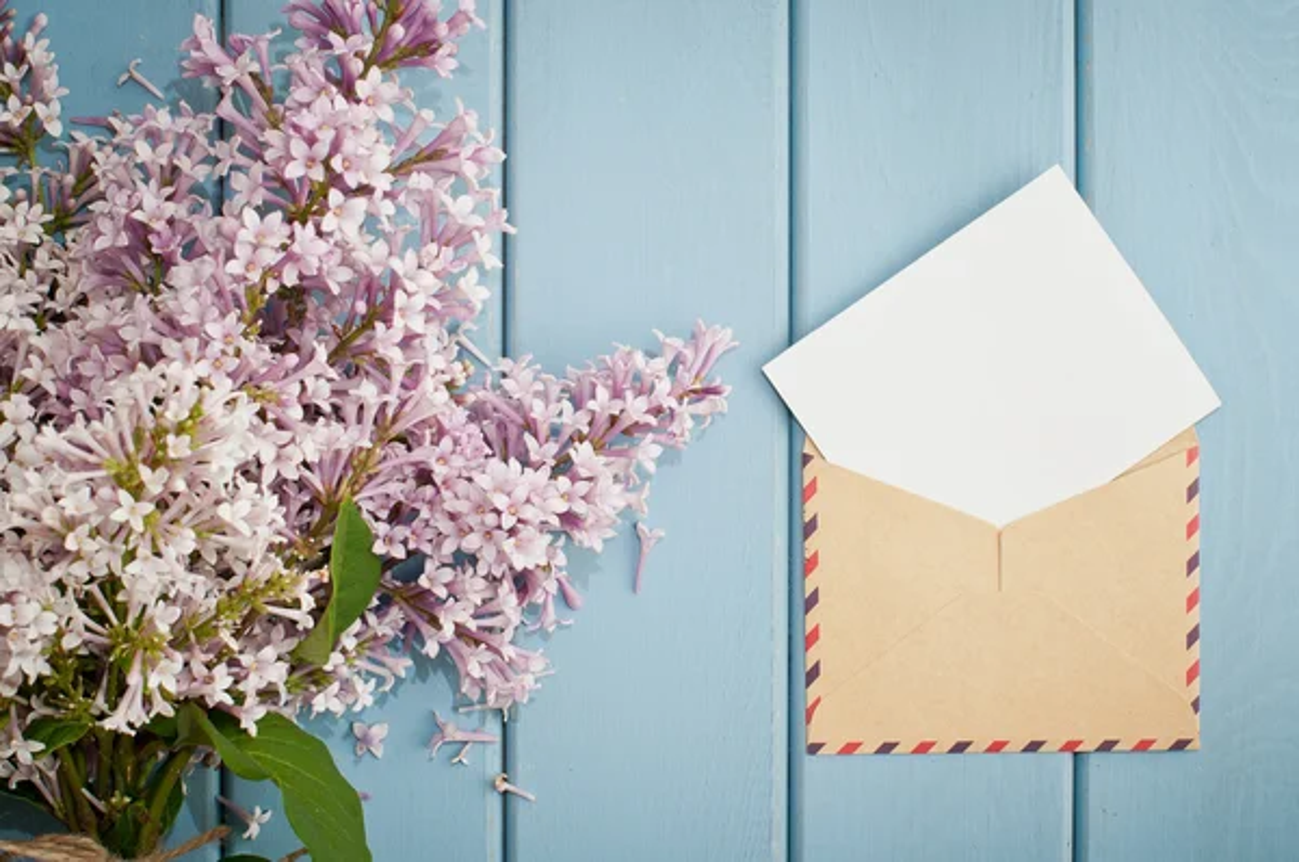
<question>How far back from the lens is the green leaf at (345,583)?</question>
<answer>71.6 cm.</answer>
